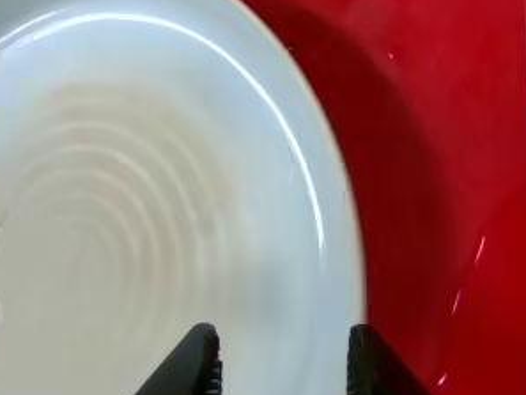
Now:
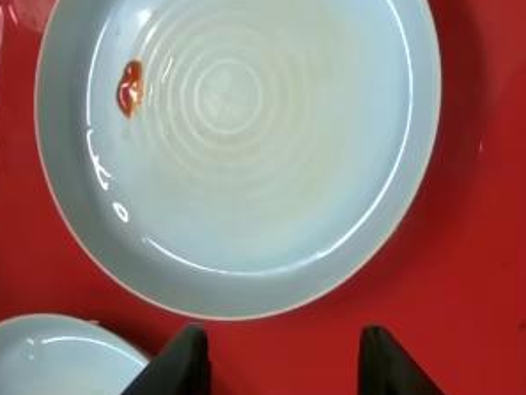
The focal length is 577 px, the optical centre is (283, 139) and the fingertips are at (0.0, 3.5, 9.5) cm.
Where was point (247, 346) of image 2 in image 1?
out of view
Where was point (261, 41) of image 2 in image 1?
[117, 184]
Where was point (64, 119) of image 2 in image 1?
out of view
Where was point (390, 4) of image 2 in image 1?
[283, 123]
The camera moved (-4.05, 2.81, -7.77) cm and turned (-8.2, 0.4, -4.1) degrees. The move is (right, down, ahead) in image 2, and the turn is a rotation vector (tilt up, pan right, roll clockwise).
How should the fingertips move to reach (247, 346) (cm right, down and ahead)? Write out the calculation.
In image 1: out of view, so can't triangulate
Depth by eye ≈ 25.1 cm
Right of the camera = (x - centre x) · depth / focal length = (247 - 283) · 25.1 / 577 = -1.6 cm
Down from the camera = (y - centre y) · depth / focal length = (346 - 139) · 25.1 / 577 = 9.0 cm
Offset = (right, down, depth) - fingertips = (-1.6, 9.0, 25.1) - (0.0, 3.5, 9.5) = (-1.6, 5.5, 15.6) cm
Between the fingers? no
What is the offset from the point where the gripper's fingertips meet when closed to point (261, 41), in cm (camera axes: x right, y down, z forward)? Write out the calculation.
In image 1: (117, 184)
Lens distortion: small
Corrected for the turn = (117, 184) rotated by (8.2, -0.4, 4.1) degrees = (113, 89)
Disparity in x = 113 - 261 = -148 px
Pixels from centre = 113 - 283 = -170 px
Depth = (focal length · move right - pixels from centre · move ahead) / disparity = (577 · (-4.05) - (-170) · (-7.77)) / (-148) = (-2336.85 - 1320.9) / (-148) = -3657.75 / (-148) = 24.7 cm
Right of the camera = (x - centre x) · depth / focal length = (261 - 283) · 24.7 / 577 = -0.9 cm
Down from the camera = (y - centre y) · depth / focal length = (41 - 139) · 24.7 / 577 = -4.2 cm
Offset = (right, down, depth) - fingertips = (-0.9, -4.2, 24.7) - (0.0, 3.5, 9.5) = (-0.9, -7.7, 15.2) cm
Between the fingers? no
